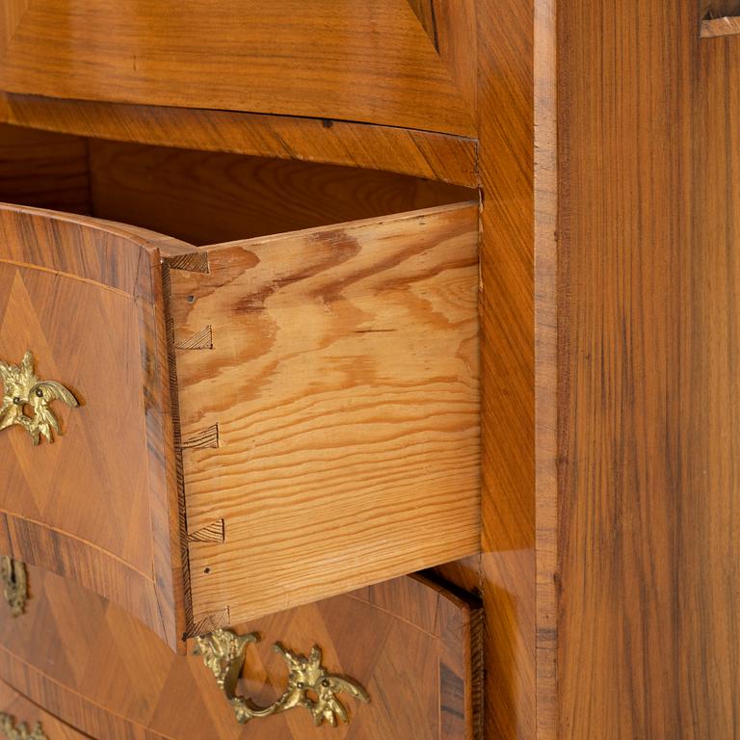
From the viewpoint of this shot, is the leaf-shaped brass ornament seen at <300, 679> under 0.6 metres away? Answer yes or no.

no

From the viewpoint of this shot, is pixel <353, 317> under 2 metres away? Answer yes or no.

yes

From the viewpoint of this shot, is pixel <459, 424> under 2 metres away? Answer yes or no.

yes

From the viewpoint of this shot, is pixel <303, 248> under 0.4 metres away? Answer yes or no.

no

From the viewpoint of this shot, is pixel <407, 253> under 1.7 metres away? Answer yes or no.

yes

